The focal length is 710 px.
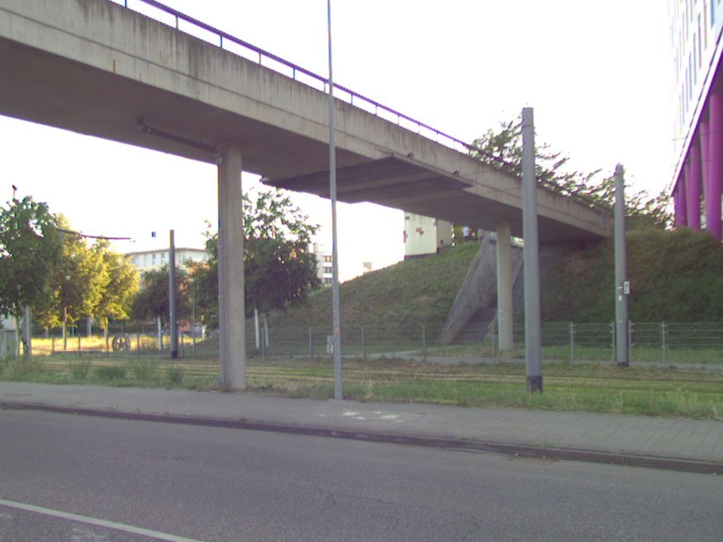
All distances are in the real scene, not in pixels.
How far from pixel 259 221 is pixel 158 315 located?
32.4ft

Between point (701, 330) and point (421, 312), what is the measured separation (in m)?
13.9

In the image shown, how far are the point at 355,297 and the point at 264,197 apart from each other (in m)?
12.7

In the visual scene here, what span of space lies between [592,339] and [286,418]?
24786 millimetres

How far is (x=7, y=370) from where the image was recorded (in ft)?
72.6

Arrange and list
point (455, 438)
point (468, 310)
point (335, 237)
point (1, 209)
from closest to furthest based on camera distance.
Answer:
1. point (455, 438)
2. point (335, 237)
3. point (1, 209)
4. point (468, 310)

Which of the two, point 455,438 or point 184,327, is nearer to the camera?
point 455,438

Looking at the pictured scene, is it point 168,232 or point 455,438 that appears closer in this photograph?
point 455,438

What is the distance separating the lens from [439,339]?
127ft

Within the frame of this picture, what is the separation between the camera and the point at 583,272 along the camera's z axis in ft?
129

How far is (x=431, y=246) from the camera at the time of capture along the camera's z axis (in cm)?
4773

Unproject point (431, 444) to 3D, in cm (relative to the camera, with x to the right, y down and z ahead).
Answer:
(94, 231, 988)

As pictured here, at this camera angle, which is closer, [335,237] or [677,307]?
[335,237]

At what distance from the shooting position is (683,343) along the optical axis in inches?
1271

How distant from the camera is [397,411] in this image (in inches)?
497

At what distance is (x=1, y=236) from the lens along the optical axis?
22.1 meters

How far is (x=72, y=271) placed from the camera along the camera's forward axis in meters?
50.8

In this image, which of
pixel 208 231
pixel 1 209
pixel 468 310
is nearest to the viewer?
pixel 1 209

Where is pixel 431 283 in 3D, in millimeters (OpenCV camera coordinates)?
(4028, 758, 43849)

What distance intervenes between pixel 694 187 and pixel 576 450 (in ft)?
140

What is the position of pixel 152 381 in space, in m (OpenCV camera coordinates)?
(-6.13, 3.15, 20.08)

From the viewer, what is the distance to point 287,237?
37602mm

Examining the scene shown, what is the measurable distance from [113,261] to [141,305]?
66.7ft
